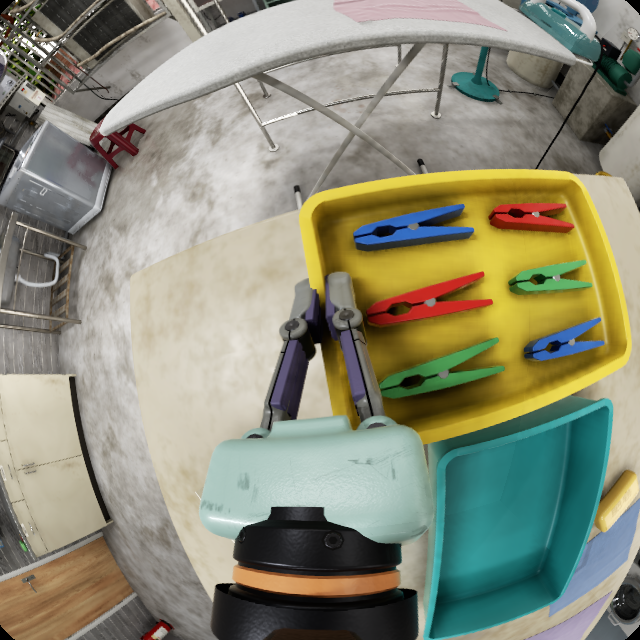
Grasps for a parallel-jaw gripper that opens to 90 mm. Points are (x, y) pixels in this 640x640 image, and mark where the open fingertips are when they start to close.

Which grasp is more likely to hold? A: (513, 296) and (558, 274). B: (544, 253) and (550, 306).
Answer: B

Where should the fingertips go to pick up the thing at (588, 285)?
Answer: [[541, 252], [556, 311]]

